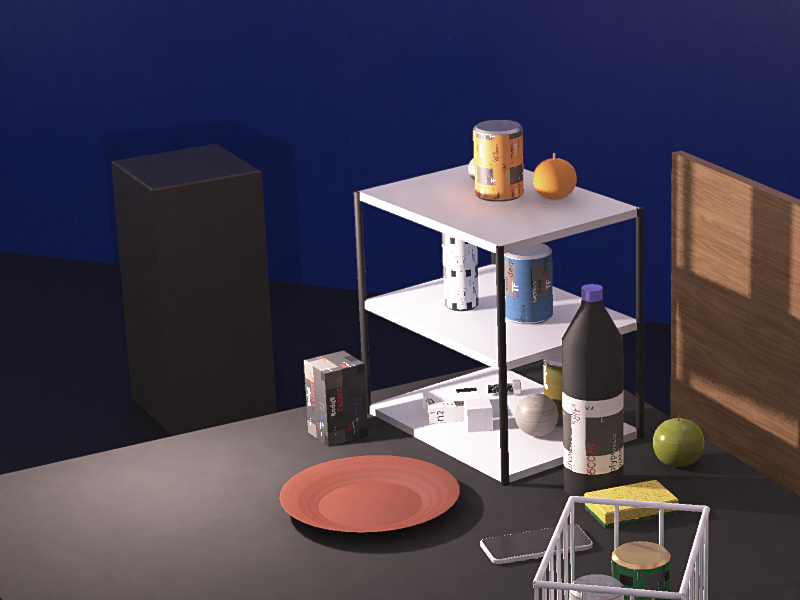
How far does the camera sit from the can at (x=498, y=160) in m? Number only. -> 3.25
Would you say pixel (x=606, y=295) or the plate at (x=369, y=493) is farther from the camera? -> pixel (x=606, y=295)
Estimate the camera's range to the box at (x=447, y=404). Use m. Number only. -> 3.39
